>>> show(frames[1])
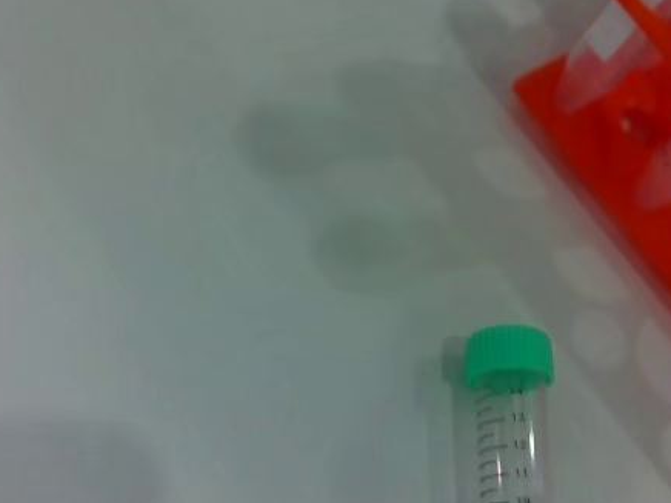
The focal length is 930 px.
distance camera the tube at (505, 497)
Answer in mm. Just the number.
210
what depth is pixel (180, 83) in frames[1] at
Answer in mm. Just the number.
235
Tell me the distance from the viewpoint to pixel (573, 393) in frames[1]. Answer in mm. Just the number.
233
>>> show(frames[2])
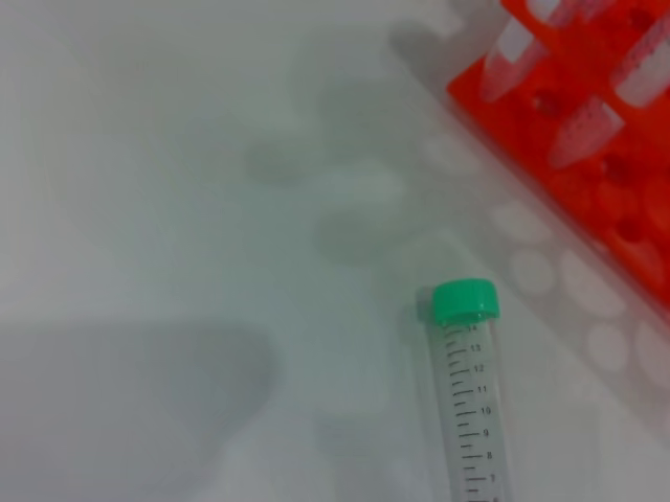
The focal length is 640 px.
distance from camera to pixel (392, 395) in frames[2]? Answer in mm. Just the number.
200
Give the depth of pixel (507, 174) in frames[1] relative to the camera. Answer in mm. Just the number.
257
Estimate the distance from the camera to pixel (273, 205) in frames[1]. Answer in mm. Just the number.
229
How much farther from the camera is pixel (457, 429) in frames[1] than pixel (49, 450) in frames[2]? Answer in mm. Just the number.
44
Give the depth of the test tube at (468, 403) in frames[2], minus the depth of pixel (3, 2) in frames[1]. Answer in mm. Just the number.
-33
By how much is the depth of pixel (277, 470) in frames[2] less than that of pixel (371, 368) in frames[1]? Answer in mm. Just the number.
33
